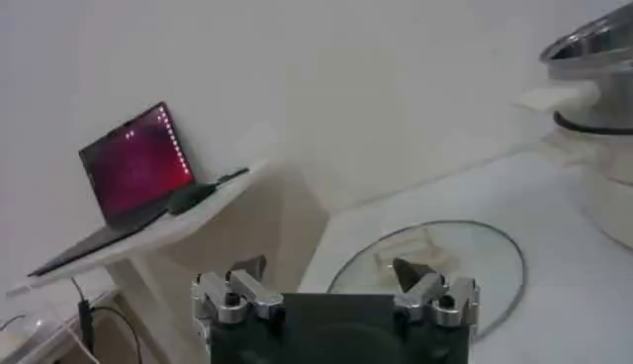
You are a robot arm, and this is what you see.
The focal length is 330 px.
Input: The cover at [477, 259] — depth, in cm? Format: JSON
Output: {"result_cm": 43.9}
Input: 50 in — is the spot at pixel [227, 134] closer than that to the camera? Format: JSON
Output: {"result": true}
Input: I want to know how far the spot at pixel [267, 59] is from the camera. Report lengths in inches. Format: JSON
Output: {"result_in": 30.7}
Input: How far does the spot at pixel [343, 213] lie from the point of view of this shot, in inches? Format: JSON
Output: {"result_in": 32.6}
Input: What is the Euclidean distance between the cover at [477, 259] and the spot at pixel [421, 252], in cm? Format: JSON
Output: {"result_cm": 7.5}
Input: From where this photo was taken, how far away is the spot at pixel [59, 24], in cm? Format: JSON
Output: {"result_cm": 95.1}
